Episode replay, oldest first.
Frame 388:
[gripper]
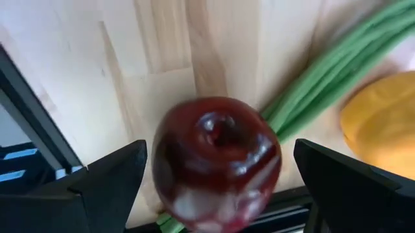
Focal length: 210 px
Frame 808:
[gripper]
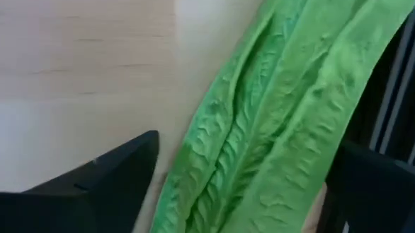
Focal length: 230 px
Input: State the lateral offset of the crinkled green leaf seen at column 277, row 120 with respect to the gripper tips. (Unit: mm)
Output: 14 mm to the right
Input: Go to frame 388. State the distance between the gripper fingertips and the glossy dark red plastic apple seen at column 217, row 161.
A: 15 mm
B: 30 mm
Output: A
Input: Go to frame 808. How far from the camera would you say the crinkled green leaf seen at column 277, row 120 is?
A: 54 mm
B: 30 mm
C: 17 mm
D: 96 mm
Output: D
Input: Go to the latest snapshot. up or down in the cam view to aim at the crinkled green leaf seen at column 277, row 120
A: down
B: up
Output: B
